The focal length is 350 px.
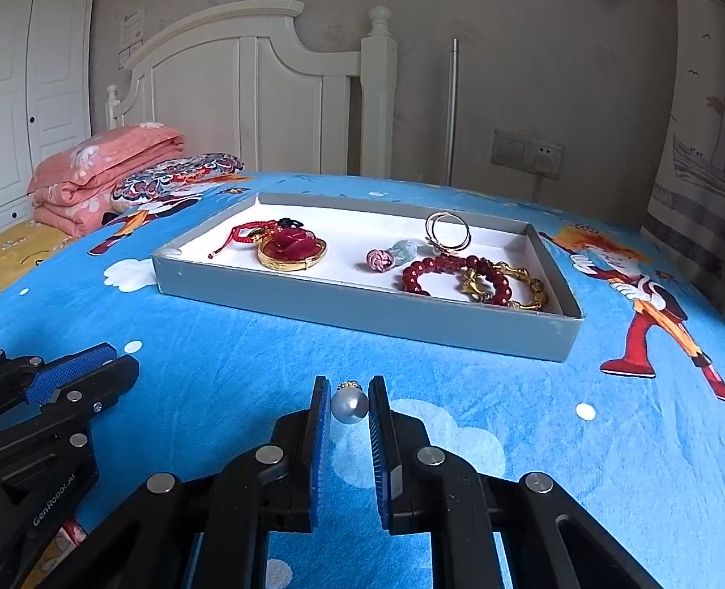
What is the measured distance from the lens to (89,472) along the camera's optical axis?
0.082 meters

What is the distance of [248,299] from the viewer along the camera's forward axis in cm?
21.7

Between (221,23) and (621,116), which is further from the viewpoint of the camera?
(221,23)

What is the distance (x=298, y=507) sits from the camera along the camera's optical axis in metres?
0.064

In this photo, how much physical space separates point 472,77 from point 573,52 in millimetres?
276

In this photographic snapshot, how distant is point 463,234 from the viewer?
331mm

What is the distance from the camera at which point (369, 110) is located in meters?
0.798

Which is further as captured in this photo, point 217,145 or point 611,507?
point 217,145

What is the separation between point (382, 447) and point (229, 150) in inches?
47.64

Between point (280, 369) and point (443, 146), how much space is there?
810 mm

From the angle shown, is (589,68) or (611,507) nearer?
(611,507)

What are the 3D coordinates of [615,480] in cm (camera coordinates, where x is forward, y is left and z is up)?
(11.4, -12.1, -8.6)

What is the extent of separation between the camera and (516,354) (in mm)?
192

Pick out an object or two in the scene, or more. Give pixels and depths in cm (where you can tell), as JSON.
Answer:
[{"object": "red bead bracelet", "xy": [450, 265]}, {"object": "red rose pendant", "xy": [291, 249], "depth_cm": 26.7}, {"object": "grey tray", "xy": [362, 306], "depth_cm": 19.9}, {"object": "white headboard", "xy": [254, 93], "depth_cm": 93.2}, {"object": "gold chain", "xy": [512, 286]}, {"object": "ring", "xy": [447, 229]}]

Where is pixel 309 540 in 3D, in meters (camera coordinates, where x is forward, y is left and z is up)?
(0.102, 0.018, -0.088)

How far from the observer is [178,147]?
3.696ft

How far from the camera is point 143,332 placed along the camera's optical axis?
0.652 feet

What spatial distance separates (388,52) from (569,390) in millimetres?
850
